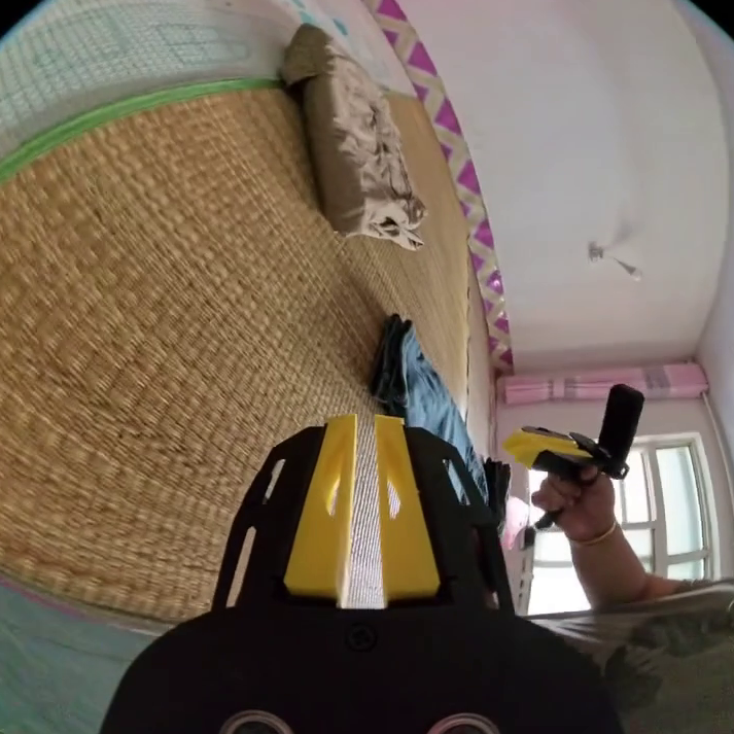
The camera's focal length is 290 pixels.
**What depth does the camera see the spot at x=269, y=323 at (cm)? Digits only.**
26.0

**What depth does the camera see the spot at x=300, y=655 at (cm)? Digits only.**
3.5

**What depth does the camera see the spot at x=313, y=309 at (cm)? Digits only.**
32.6

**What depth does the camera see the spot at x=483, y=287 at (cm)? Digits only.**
248.7

